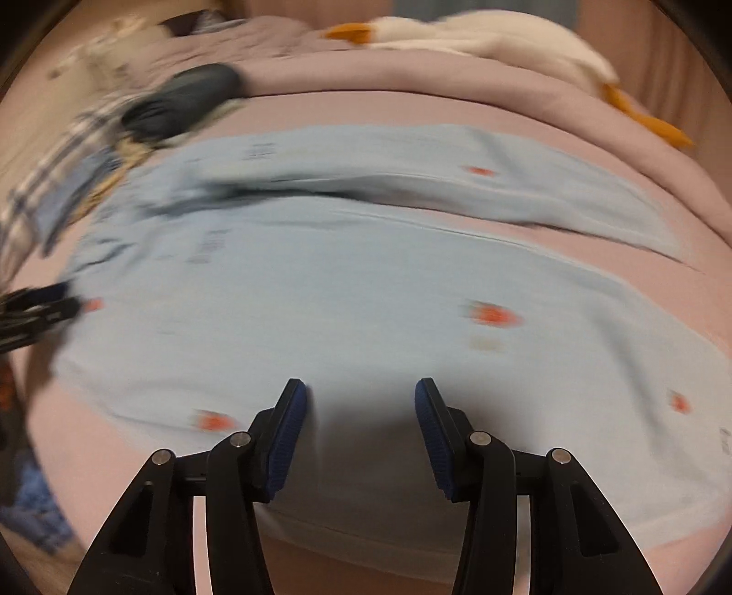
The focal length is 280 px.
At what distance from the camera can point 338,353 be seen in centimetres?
14.3

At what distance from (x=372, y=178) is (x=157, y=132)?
461 millimetres

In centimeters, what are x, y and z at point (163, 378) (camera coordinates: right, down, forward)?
(-12.3, 3.8, 13.8)

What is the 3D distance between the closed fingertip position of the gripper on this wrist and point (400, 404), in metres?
0.01

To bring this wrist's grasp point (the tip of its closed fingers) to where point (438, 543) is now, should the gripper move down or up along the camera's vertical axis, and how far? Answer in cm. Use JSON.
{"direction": "down", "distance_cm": 6.1}

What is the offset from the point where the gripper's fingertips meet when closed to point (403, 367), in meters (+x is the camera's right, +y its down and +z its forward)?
(0.016, -0.011, 0.007)

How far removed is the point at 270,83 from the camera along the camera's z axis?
1.326ft

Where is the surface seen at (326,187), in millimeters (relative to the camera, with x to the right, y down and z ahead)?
(-31, -98, 200)

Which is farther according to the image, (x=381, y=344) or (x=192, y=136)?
(x=192, y=136)

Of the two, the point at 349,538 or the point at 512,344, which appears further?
the point at 512,344

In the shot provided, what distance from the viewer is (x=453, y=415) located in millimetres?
90

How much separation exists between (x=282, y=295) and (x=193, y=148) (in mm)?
252

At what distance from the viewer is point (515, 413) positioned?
0.12 metres

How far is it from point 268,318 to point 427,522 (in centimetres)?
13.3

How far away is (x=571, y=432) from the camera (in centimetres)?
10.9

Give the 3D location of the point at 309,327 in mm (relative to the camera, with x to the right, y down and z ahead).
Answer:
(-31, 6, 151)

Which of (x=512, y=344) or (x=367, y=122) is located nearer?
(x=512, y=344)

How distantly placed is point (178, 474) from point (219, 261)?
0.523 ft

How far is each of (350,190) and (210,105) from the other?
44.7 centimetres

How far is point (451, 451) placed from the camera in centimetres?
7.4

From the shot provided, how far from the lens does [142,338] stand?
15.4 centimetres

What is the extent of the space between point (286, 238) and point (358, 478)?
0.16m

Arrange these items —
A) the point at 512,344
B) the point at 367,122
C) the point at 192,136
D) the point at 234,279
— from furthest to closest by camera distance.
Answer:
the point at 192,136 > the point at 367,122 > the point at 234,279 > the point at 512,344

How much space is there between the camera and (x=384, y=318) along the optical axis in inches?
5.96

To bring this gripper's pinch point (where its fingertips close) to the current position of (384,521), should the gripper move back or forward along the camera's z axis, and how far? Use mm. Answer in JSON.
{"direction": "back", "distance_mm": 31}

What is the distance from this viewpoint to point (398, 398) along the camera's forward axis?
5.06 inches

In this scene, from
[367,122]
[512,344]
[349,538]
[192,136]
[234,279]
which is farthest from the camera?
[192,136]
